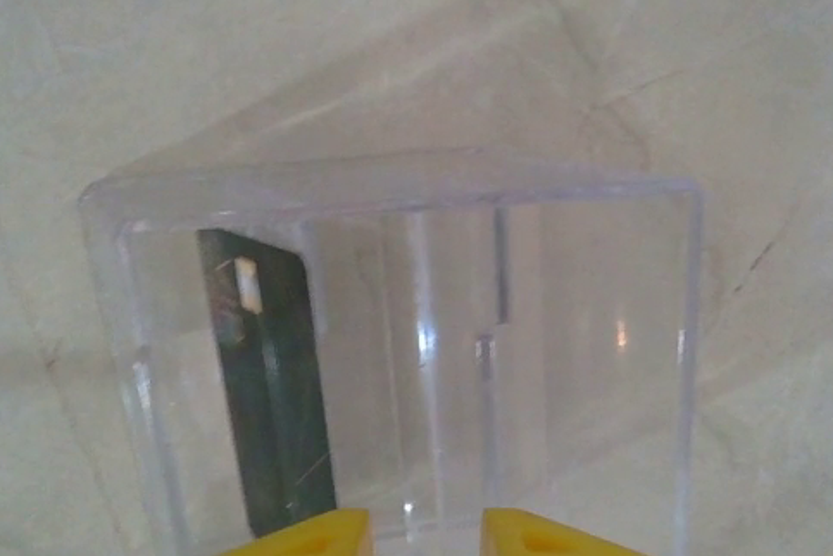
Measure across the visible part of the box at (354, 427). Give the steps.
Real span ≈ 15.8 cm
Endpoints: (135, 445), (692, 401)
Span in the image = √((692 − 135)² + (445 − 401)²) = 559 px
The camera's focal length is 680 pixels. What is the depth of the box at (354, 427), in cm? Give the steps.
Depth = focal length × real span ÷ span in the image = 680 × 15.8 ÷ 559 = 19.2 cm
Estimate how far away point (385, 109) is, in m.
0.163
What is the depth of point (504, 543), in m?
0.078
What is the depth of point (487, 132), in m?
0.169
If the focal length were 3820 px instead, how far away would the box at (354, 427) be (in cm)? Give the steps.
Depth = focal length × real span ÷ span in the image = 3820 × 15.8 ÷ 559 = 108.0 cm
